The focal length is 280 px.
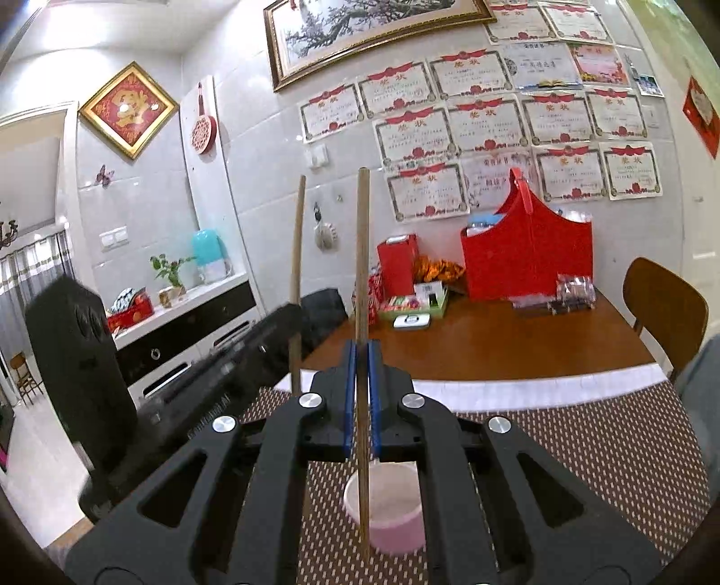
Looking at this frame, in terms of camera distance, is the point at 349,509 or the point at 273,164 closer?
the point at 349,509

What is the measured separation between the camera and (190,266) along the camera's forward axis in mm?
1279

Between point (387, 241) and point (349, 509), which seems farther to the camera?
point (387, 241)

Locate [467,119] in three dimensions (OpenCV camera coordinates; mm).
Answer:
(359, -537, 782)

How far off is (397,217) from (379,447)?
0.986 metres

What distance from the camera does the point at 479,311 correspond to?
723 millimetres

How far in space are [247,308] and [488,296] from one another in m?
1.153

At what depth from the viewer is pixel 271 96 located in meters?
1.034

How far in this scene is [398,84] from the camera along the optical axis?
0.826m

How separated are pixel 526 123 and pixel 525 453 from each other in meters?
0.997

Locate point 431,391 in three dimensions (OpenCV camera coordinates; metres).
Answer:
(0.128, 0.209, 0.467)

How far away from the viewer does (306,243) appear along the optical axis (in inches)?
47.58

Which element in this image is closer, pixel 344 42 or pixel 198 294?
pixel 344 42

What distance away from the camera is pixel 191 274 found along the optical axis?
1284mm

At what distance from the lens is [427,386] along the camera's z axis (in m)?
0.483

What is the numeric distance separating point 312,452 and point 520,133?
1003 mm

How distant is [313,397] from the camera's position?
0.259 feet

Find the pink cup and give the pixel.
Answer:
(396,518)
